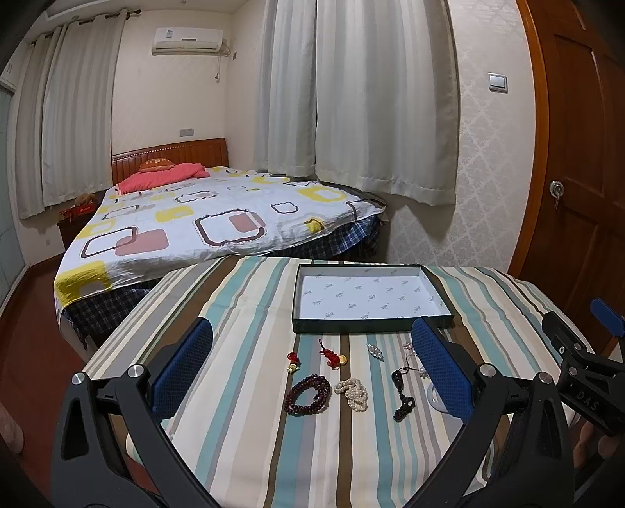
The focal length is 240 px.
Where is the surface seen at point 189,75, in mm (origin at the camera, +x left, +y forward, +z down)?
(1384, 1897, -1994)

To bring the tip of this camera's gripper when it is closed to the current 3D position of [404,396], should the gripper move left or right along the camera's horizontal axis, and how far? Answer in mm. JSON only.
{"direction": "right", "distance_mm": 136}

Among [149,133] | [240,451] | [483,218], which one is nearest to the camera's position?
[240,451]

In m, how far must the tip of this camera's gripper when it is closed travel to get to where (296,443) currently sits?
0.231

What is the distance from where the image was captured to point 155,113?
6.061 feet

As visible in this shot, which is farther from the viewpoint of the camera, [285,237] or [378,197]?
[378,197]

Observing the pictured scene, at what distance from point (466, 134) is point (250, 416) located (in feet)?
3.787

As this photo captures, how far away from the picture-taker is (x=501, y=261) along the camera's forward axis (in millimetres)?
811

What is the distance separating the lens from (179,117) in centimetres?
206.6

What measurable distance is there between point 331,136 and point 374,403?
4.258 ft

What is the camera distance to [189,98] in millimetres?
2037

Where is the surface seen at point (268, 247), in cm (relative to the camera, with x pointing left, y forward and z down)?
(15.6, 84.8, -1.7)

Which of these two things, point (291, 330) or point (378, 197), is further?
point (378, 197)

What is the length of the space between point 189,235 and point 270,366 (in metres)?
0.583

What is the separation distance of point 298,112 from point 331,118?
0.251 metres

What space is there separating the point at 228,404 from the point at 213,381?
5.0cm

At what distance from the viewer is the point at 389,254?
51.08 inches

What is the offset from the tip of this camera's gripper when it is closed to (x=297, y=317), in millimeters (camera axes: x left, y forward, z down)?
(28, 333, 95)

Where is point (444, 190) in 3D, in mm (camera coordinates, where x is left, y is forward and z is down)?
(-566, 893, -264)

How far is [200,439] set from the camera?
218mm

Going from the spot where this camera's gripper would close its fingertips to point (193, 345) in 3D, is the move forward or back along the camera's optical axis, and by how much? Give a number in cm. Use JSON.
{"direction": "back", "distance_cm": 4.1}

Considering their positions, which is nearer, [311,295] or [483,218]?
[311,295]

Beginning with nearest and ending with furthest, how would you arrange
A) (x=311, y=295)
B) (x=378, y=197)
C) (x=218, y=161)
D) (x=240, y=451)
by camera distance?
(x=240, y=451), (x=311, y=295), (x=378, y=197), (x=218, y=161)

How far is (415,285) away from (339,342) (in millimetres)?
275

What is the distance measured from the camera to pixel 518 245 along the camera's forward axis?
727 millimetres

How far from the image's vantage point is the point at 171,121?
202.3 cm

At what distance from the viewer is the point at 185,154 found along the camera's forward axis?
2222 mm
